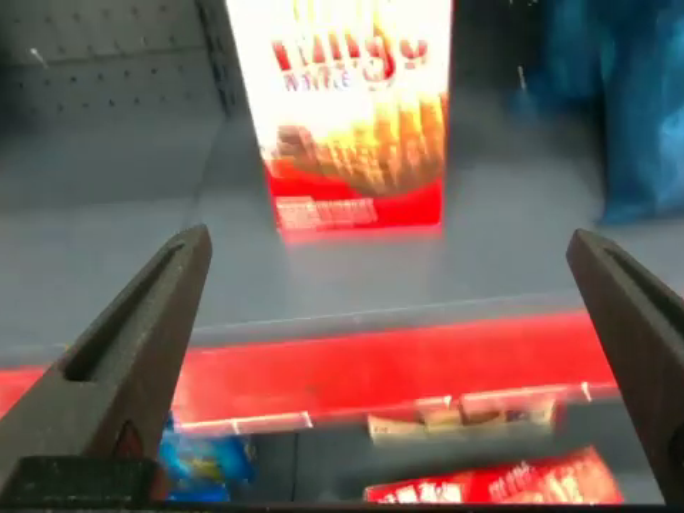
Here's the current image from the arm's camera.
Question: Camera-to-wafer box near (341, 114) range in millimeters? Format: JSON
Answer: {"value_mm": 232}

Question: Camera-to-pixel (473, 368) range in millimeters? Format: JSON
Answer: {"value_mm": 230}

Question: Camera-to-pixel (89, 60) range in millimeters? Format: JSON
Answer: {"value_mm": 420}

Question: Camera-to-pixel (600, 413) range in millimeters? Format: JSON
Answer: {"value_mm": 523}

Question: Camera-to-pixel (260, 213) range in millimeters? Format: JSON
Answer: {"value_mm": 310}

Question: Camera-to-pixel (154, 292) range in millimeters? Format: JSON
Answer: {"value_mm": 96}

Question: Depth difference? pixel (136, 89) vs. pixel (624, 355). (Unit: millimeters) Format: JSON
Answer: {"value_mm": 343}

